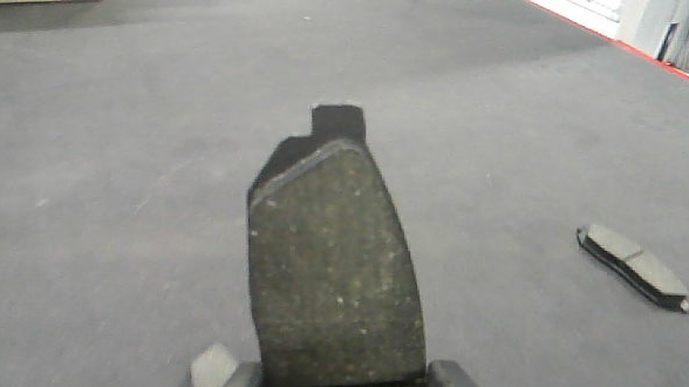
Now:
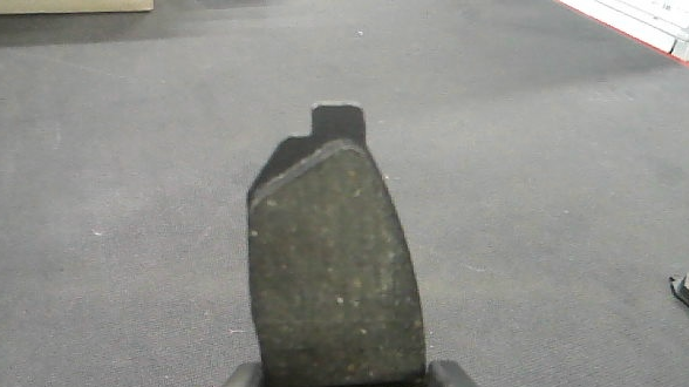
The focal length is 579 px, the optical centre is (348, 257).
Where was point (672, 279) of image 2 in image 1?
[578, 231]
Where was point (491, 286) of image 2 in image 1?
[413, 242]
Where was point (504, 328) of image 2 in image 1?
[421, 277]
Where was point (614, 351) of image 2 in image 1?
[520, 293]
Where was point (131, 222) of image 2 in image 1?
[73, 192]
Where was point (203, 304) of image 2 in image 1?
[140, 263]
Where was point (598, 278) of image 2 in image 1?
[512, 232]
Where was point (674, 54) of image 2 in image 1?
[605, 34]
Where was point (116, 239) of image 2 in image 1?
[58, 208]
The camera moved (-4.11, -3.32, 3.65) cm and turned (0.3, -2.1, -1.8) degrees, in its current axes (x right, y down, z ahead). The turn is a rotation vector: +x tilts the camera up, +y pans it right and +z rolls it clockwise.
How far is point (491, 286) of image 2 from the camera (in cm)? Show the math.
Same point in image 1: (413, 242)
Lens distortion: small
Corrected for the turn = (413, 242) rotated by (-0.3, 2.1, 1.8) degrees = (435, 247)
Shift in x = 435 - 491 = -56 px
Pixels from centre = 435 - 348 = 87 px
Depth = (focal length * move right - pixels from centre * move ahead) / shift = (579 * (-4.11) - 87 * 3.65) / (-56) = (-2379.69 - 317.55) / (-56) = -2697.24 / (-56) = 48.2 cm
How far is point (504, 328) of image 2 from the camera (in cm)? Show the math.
Same point in image 1: (421, 277)
Lens distortion: small
Corrected for the turn = (421, 277) rotated by (-0.3, 2.1, 1.8) degrees = (442, 283)
Shift in x = 442 - 504 = -62 px
Pixels from centre = 442 - 348 = 94 px
Depth = (focal length * move right - pixels from centre * move ahead) / shift = (579 * (-4.11) - 94 * 3.65) / (-62) = (-2379.69 - 343.1) / (-62) = -2722.79 / (-62) = 43.9 cm
